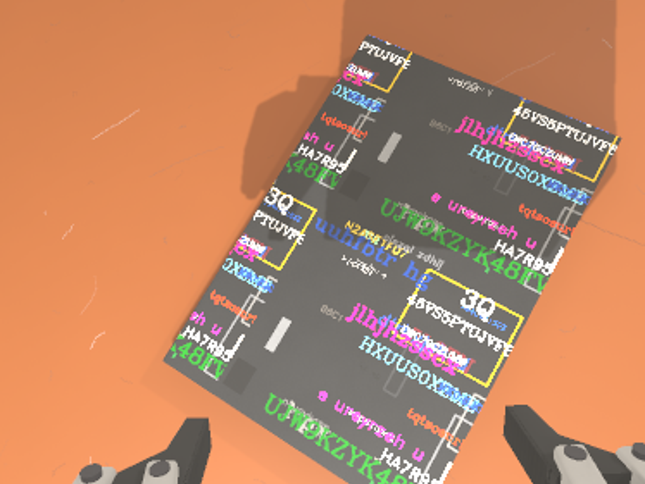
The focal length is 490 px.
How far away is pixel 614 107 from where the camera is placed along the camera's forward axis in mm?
217

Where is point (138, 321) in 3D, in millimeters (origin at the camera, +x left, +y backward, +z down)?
(81, -214, 35)

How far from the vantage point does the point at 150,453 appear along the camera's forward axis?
0.646ft

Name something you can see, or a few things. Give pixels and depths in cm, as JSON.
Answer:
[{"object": "book", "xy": [394, 271], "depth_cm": 19.8}]

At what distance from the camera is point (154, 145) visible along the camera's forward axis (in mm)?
239

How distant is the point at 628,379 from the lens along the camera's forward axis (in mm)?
185

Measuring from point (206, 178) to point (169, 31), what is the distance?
3.38 inches

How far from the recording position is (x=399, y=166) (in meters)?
0.211

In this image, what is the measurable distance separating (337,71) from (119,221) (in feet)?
0.409

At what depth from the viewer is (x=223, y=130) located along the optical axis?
0.777 feet

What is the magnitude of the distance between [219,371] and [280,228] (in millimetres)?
64

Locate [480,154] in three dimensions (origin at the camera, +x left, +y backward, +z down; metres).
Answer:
(-0.065, -0.208, -0.036)

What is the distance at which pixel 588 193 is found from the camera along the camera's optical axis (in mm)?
198

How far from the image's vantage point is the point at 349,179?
8.32 inches

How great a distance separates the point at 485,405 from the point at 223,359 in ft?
0.343
